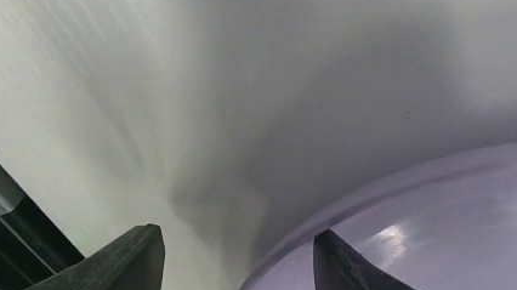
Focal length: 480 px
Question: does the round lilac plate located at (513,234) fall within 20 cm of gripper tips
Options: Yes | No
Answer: Yes

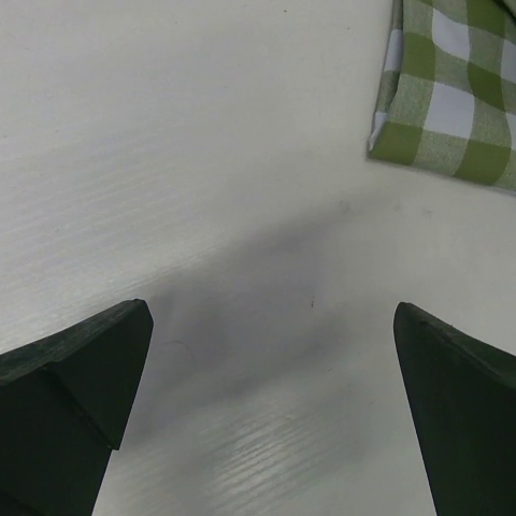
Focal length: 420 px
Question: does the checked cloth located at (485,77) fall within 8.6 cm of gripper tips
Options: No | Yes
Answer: No

